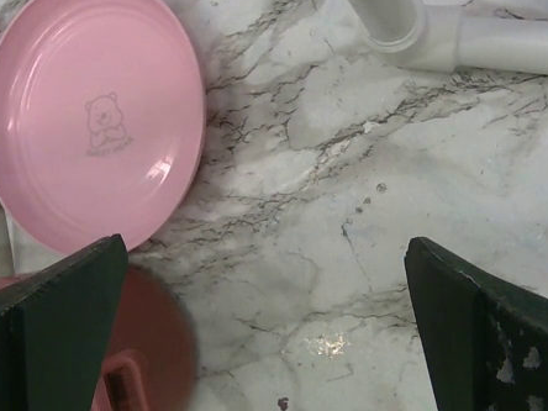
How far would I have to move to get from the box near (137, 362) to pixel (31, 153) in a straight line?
0.214 metres.
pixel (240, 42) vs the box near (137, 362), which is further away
Pixel (240, 42).
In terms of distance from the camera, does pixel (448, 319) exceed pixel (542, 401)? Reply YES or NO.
YES.
